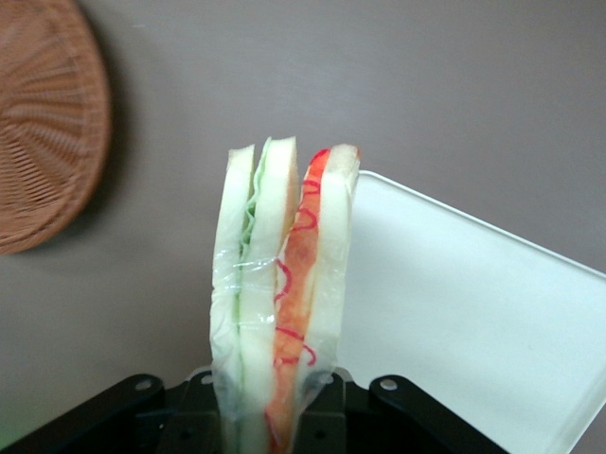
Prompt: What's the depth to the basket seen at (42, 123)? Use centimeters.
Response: about 37.2 cm

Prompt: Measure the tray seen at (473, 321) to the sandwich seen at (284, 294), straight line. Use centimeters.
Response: about 35.2 cm

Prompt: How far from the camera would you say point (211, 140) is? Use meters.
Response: about 0.381 m

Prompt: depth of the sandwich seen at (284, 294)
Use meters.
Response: about 0.119 m

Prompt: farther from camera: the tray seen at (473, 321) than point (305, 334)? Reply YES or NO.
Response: YES

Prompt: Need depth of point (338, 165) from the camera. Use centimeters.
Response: about 12.8 cm

